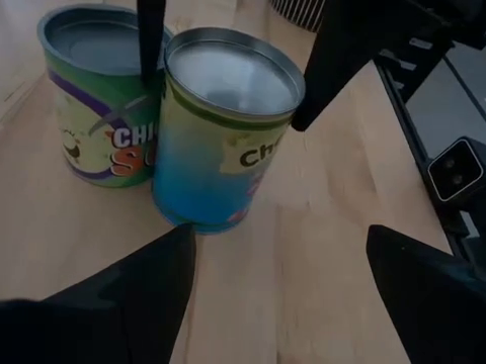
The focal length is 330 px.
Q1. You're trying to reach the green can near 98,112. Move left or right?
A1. left

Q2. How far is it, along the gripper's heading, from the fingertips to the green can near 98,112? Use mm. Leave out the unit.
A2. 68

